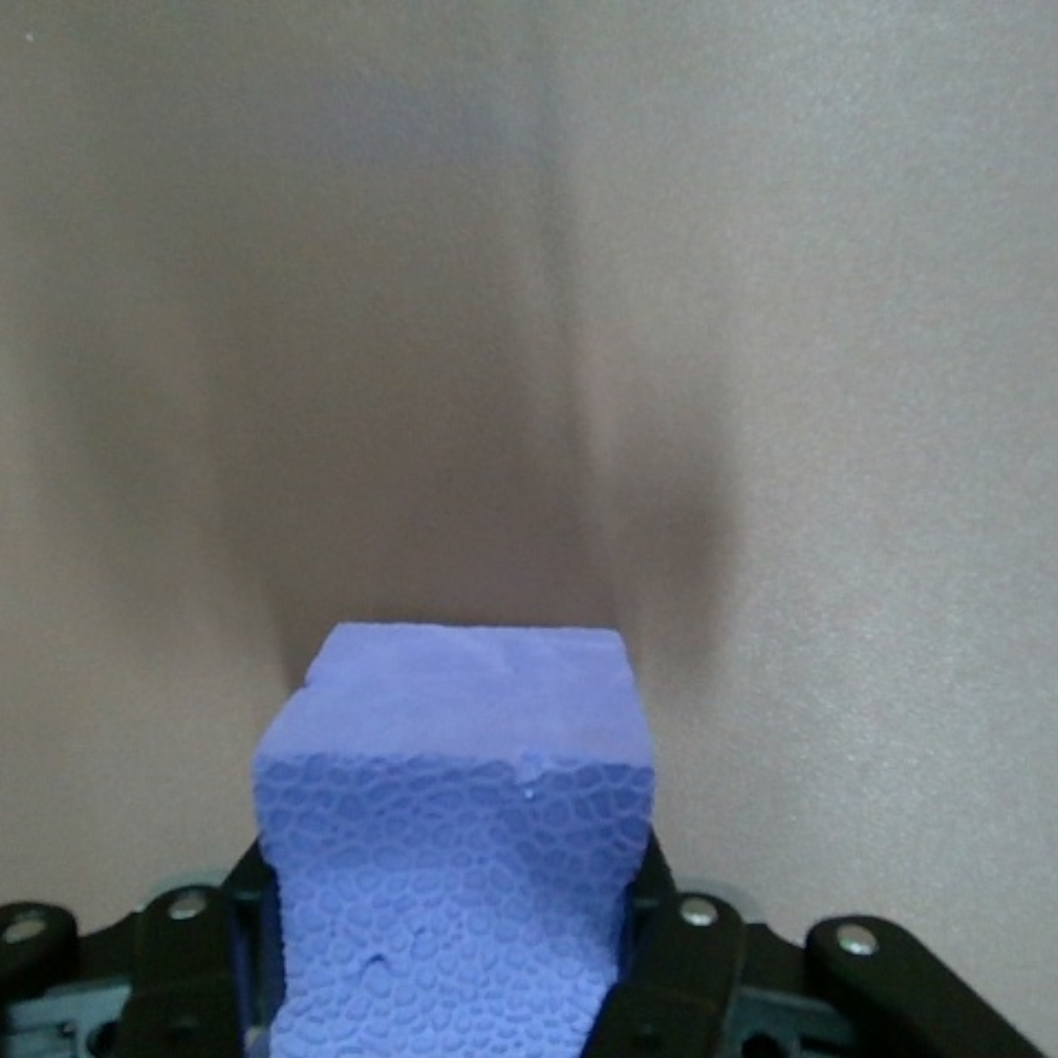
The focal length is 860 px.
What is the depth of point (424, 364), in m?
0.17
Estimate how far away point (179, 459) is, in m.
0.18
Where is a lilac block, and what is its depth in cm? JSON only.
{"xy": [457, 781], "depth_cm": 12.0}
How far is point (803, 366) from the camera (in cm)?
15.7
